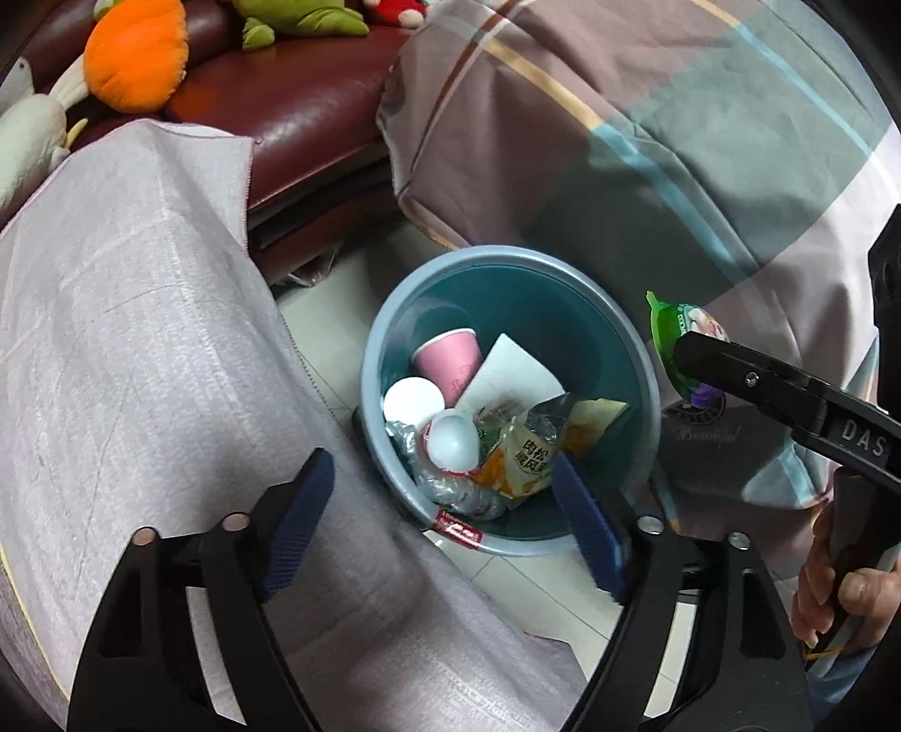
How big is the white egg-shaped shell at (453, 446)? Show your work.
Actual size ≈ 5.0 cm
Edges: (453, 409), (453, 472)
Size in the image = 472 - 409 = 63 px
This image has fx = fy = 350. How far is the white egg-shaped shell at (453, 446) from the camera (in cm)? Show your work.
Depth = focal length * actual size / size in the image = 350 * 5.0 / 63 = 27.8 cm
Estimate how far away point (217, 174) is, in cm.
28.5
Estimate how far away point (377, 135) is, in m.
0.42
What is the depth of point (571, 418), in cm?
24.5
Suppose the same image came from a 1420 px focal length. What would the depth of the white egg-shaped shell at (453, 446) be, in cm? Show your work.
Depth = focal length * actual size / size in the image = 1420 * 5.0 / 63 = 112.7 cm
